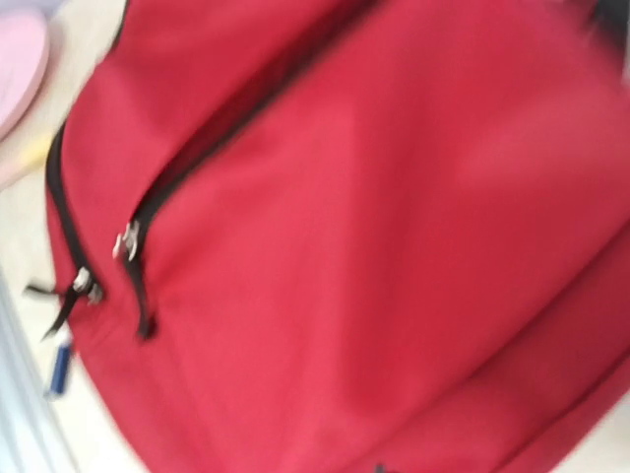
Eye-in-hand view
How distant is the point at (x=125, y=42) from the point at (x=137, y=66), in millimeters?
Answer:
39 millimeters
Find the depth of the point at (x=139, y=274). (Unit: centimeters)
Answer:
27.4 centimeters
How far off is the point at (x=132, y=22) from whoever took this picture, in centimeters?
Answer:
34.3 centimeters
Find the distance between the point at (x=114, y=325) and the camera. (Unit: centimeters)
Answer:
29.1 centimeters
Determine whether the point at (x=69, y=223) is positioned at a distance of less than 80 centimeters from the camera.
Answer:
Yes
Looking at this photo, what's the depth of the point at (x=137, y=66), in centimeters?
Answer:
32.3 centimeters
